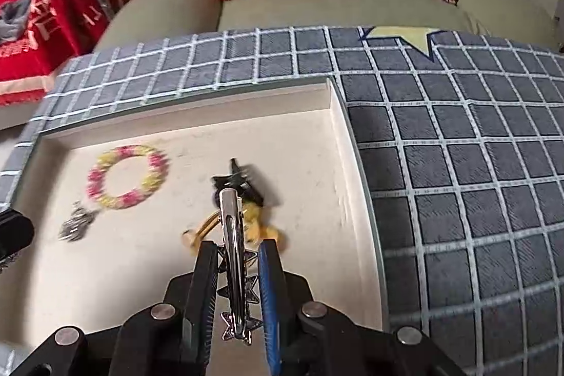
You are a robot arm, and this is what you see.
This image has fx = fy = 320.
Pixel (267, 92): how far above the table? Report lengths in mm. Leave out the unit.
28
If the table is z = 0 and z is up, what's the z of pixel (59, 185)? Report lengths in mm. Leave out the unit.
0
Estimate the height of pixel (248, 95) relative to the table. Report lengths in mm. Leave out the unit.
27
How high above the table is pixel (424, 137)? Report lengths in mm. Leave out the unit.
0
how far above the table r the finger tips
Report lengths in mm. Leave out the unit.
71
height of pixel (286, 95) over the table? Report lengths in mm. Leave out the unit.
22
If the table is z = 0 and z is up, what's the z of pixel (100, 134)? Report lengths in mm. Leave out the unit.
16
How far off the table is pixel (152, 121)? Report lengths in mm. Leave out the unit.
18
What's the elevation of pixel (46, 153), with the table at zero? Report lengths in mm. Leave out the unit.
17
